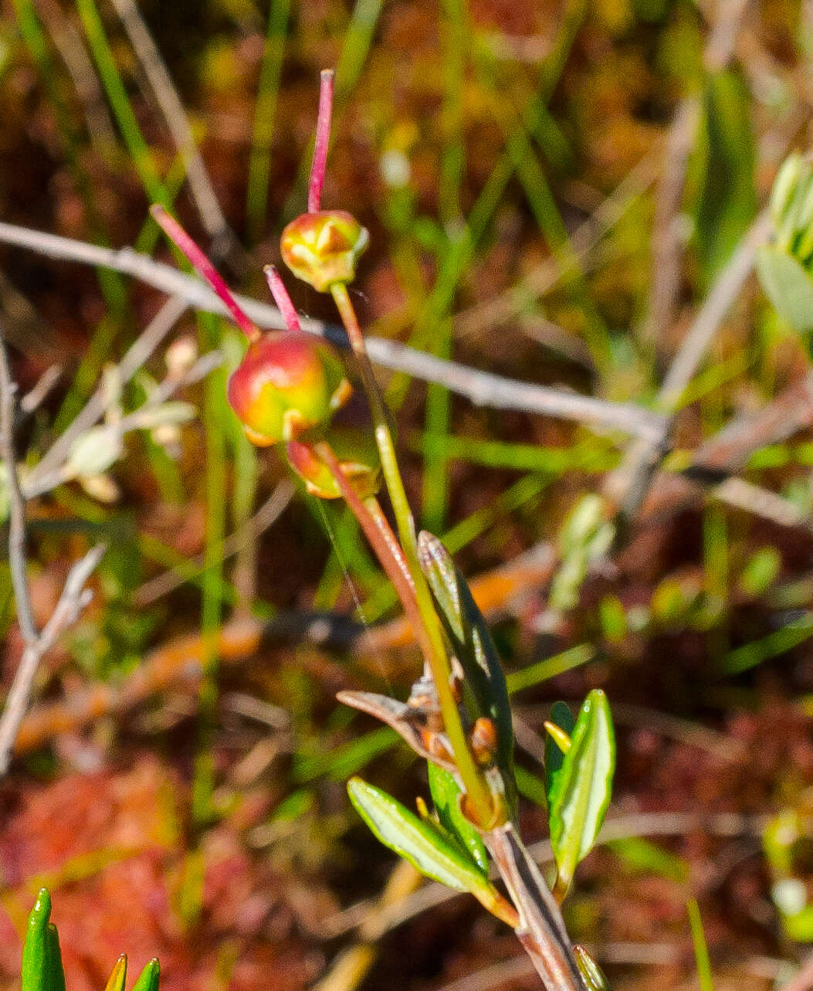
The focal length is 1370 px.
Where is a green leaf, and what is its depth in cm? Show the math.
Position in the image: (472, 652)
Endpoints: (430, 533), (513, 815)
Size in the image = √((513 − 430)² + (815 − 533)²) = 294 px
Real size ≈ 1.7 cm
Depth = focal length × real size ÷ size in the image = 1370 × 1.7 ÷ 294 = 7.9 cm
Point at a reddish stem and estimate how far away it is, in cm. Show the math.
Position in the image: (377, 546)
Endpoints: (322, 441), (431, 649)
Size in the image = √((431 − 322)² + (649 − 441)²) = 235 px
Real size ≈ 1.1 cm
Depth = focal length × real size ÷ size in the image = 1370 × 1.1 ÷ 235 = 6.4 cm
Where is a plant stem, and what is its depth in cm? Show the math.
Position in the image: (414, 568)
Endpoints: (339, 283), (481, 826)
Size in the image = √((481 − 339)² + (826 − 283)²) = 561 px
Real size ≈ 2.8 cm
Depth = focal length × real size ÷ size in the image = 1370 × 2.8 ÷ 561 = 6.8 cm
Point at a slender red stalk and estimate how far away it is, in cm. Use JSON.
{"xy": [321, 140], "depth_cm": 6.8}
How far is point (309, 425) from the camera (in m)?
0.064
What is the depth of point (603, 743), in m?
0.083
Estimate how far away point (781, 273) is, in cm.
11.2
